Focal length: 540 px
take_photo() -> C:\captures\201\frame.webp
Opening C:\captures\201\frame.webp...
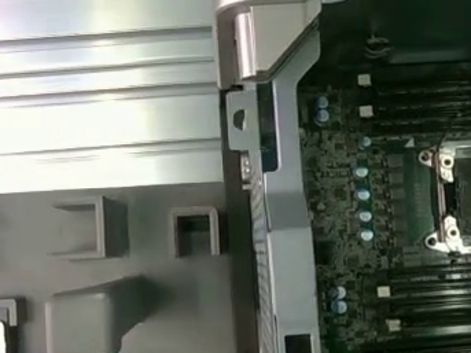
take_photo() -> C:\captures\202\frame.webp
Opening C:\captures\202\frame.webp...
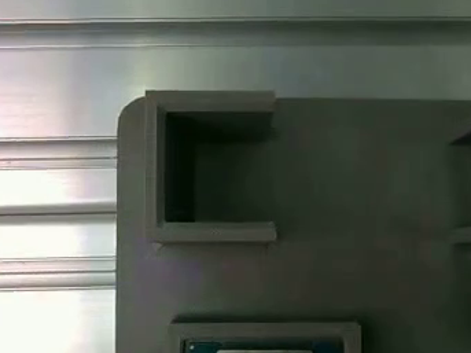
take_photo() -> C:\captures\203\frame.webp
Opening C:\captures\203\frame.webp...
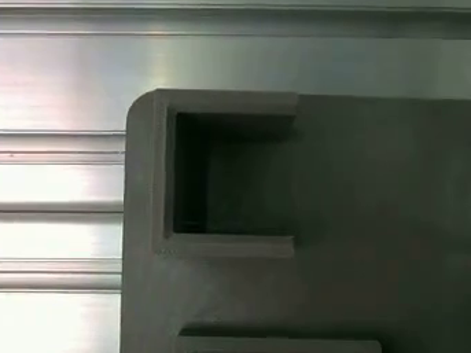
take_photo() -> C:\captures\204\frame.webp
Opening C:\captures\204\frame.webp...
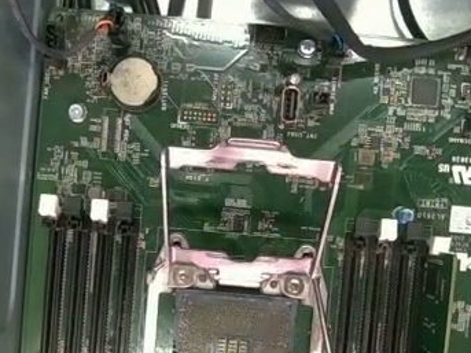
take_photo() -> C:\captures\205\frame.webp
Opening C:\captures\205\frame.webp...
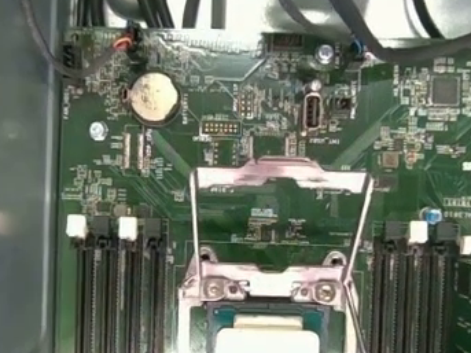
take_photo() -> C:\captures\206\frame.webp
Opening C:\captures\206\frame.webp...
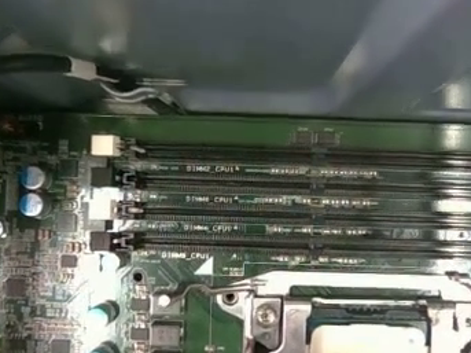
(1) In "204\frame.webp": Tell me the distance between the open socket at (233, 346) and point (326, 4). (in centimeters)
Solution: 14.0
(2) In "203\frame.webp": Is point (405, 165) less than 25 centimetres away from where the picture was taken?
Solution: Yes.
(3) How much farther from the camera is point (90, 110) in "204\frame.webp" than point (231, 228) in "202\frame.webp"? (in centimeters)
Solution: 10.2
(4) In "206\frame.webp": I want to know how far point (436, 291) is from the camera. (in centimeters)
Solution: 18.7
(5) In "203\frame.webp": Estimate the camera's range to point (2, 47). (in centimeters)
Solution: 17.4
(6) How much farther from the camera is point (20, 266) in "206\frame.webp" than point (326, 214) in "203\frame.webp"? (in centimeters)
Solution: 2.8
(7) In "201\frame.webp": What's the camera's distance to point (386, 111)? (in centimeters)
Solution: 36.3
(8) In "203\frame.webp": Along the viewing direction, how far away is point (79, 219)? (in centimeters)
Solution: 17.0
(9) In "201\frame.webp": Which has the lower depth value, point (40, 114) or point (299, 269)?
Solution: point (299, 269)
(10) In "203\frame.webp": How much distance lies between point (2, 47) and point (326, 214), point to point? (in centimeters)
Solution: 11.3
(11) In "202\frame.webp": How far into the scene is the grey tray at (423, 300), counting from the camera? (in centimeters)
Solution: 17.1
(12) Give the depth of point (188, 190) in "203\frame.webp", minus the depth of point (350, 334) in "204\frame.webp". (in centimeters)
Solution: -8.2
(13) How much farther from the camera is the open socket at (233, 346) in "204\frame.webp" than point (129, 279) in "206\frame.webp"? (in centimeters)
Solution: 3.6
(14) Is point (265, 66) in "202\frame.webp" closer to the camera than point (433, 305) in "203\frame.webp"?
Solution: No.
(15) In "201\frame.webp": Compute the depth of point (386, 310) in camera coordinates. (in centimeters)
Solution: 34.4
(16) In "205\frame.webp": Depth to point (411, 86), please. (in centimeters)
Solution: 23.5
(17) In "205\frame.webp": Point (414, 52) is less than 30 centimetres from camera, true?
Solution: Yes.
